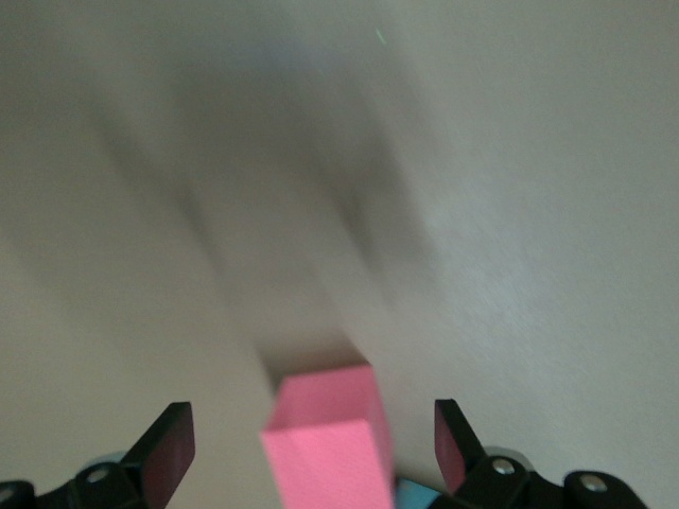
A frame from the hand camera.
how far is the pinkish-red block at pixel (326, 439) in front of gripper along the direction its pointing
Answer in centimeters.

Still 4.5cm.

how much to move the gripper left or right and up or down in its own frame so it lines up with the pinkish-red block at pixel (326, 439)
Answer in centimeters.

The gripper should go 0.3cm to the right and 4.2cm down.

